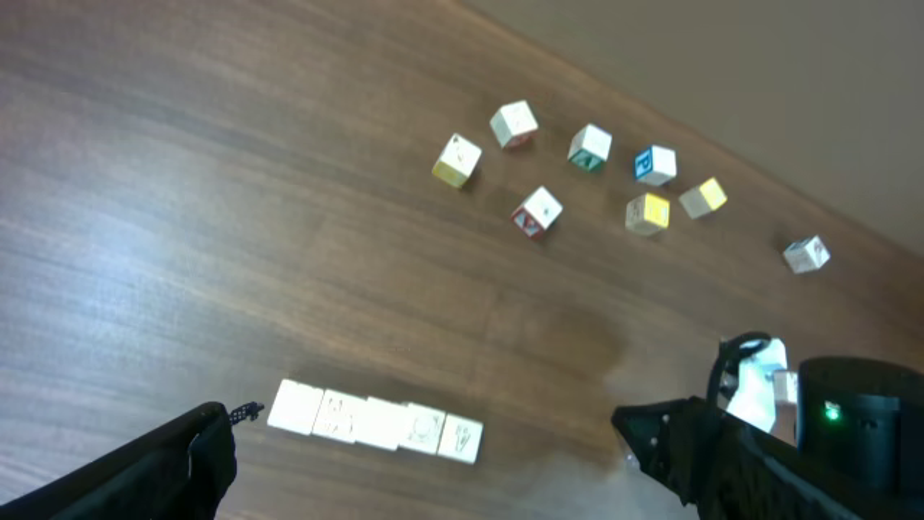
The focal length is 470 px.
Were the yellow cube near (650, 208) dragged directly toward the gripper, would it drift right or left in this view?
left
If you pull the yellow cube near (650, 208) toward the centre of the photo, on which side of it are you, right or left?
left
